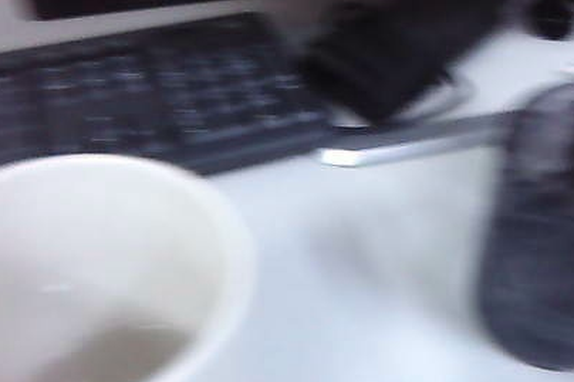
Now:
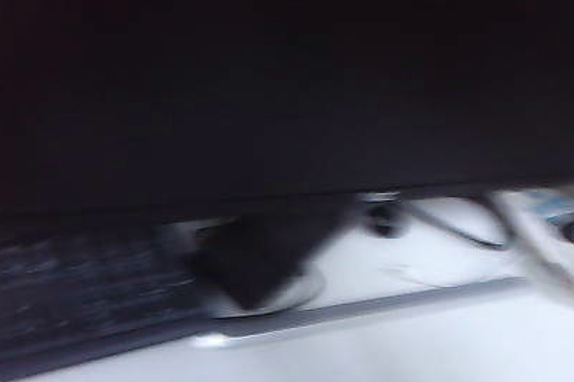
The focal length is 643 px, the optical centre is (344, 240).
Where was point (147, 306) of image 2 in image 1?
[246, 112]
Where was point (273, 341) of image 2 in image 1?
[408, 157]
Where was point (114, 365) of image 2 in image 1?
[214, 185]
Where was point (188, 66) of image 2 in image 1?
out of view
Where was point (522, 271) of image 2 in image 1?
out of view
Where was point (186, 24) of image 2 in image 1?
out of view
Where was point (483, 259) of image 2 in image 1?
out of view
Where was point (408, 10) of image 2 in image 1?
out of view
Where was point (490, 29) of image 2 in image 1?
out of view
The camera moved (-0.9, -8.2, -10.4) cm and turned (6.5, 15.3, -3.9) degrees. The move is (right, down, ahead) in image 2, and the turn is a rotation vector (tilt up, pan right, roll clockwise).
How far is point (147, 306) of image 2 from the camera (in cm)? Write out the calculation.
Same point in image 1: (246, 112)
Lens distortion: small
Corrected for the turn = (246, 112) rotated by (-6.5, -15.3, 3.9) degrees = (69, 167)
Parallax in y = 167 − 306 = -139 px
Pixels from centre = 167 − 240 = -73 px
Depth = (focal length × move down − pixels from centre × move ahead) / parallax = (643 × (-8.2) − (-73) × (-10.4)) / (-139) = (-5272.6 − 759.2) / (-139) = -6031.8 / (-139) = 43.4 cm
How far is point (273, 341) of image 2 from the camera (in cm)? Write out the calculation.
Same point in image 1: (408, 157)
Lens distortion: small
Corrected for the turn = (408, 157) rotated by (-6.5, -15.3, 3.9) degrees = (238, 229)
Parallax in y = 229 − 341 = -112 px
Pixels from centre = 229 − 240 = -11 px
Depth = (focal length × move down − pixels from centre × move ahead) / parallax = (643 × (-8.2) − (-11) × (-10.4)) / (-112) = (-5272.6 − 114.4) / (-112) = -5387 / (-112) = 48.1 cm
